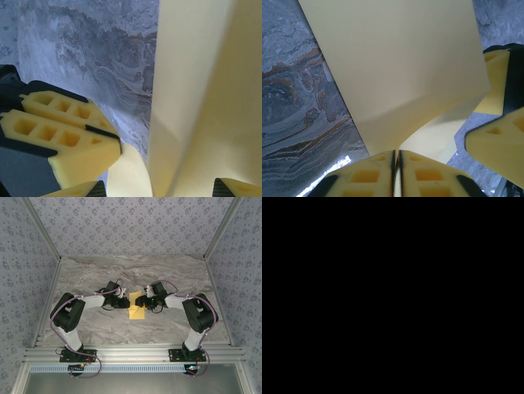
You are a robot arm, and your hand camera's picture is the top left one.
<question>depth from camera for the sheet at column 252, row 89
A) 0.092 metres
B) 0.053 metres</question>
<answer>A</answer>
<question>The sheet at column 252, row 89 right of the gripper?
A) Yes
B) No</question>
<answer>A</answer>
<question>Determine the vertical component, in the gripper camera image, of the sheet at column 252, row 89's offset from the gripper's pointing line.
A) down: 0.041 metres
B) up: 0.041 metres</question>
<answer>B</answer>
